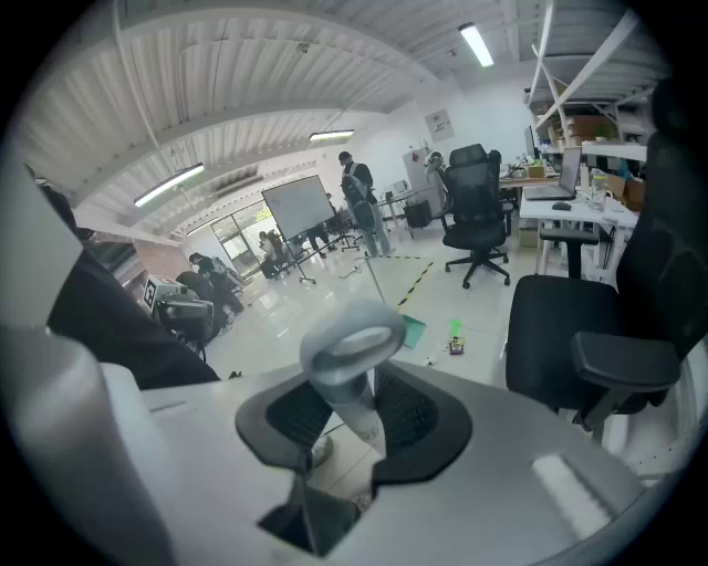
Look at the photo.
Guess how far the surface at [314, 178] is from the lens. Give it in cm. About 290.8 cm.
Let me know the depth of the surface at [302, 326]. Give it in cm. I'd say 189.5 cm.
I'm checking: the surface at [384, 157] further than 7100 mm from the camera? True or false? false
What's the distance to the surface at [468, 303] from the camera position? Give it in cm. Around 120.9 cm.
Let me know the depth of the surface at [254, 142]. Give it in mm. Roughly 2521 mm.
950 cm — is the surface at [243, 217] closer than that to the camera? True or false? true
